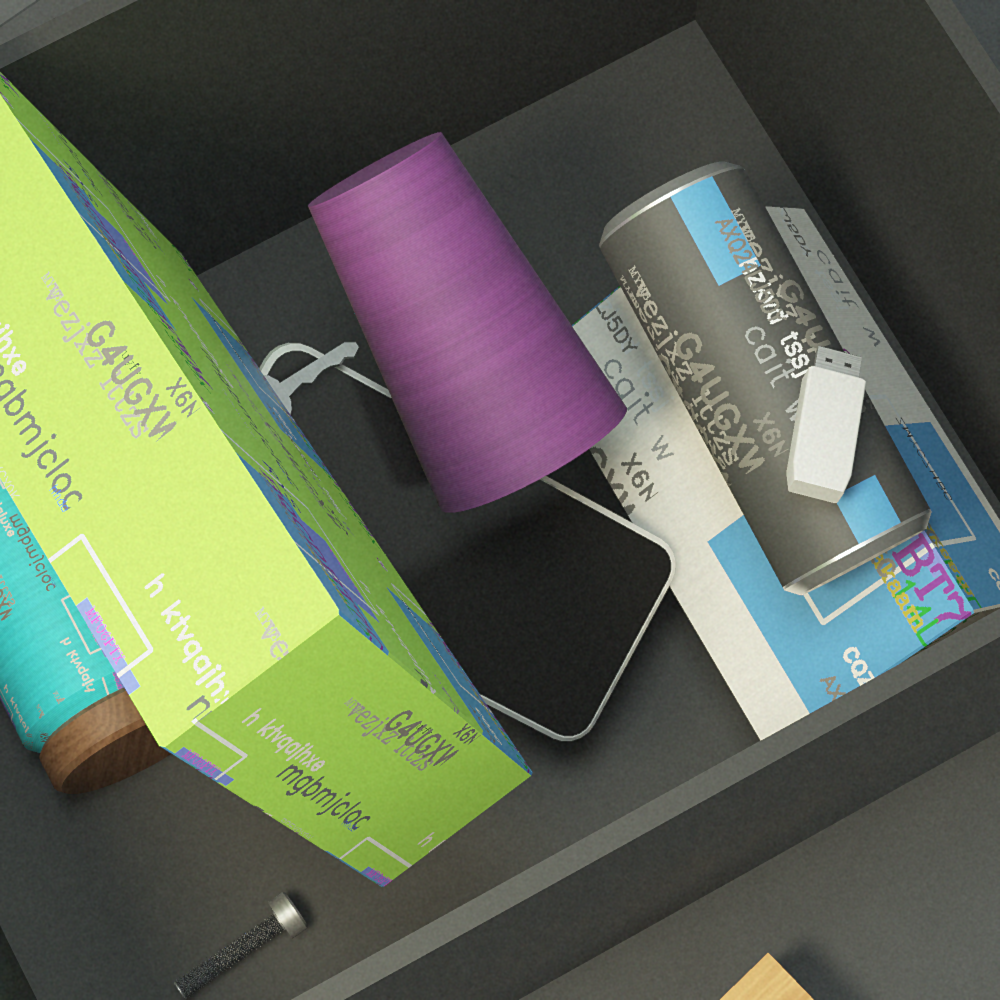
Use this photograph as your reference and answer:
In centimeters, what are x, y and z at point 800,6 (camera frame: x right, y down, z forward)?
(10.2, -16.7, 94.8)

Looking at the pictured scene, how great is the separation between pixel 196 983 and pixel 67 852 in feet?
0.224

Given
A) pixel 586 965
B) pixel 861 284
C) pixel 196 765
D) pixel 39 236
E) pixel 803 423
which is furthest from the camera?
pixel 861 284

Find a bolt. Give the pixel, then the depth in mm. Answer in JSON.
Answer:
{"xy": [243, 946], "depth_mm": 965}

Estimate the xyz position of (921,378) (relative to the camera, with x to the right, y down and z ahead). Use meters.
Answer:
(0.155, -0.045, 1.031)

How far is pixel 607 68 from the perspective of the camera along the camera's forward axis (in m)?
1.069

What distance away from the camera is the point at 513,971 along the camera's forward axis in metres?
0.892

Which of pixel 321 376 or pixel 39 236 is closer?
pixel 39 236

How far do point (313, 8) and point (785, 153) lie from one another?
224mm

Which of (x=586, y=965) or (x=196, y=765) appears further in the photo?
(x=586, y=965)

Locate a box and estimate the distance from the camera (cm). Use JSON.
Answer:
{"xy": [217, 534], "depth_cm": 71.0}

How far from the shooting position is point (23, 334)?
75.3 centimetres

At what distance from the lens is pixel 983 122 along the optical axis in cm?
84.1

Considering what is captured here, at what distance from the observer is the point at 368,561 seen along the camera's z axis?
0.813 m

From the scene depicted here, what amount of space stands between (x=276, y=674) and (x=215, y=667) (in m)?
0.015

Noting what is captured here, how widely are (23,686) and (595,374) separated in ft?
0.740

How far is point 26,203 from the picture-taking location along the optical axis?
30.26 inches

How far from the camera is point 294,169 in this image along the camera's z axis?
1.007m

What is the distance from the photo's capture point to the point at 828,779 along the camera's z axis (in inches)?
34.16
